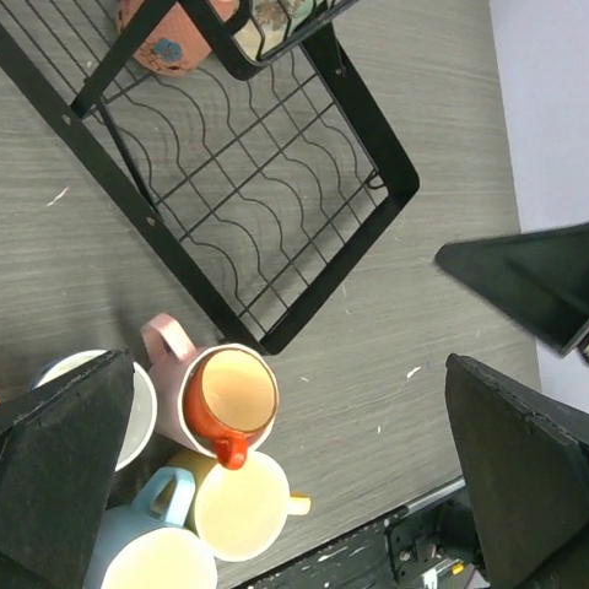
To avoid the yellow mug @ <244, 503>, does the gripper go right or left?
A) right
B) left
A
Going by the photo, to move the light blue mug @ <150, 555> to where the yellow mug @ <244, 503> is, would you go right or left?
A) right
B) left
A
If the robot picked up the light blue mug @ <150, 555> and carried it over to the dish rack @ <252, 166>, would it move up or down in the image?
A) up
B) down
A
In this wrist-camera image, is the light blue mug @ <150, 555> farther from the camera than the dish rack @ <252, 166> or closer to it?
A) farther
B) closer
B
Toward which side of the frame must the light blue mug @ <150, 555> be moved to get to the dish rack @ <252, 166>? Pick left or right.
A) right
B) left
A
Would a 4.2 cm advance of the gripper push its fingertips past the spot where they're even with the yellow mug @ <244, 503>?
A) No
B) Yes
A
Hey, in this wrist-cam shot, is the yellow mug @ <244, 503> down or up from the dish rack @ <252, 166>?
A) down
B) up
A
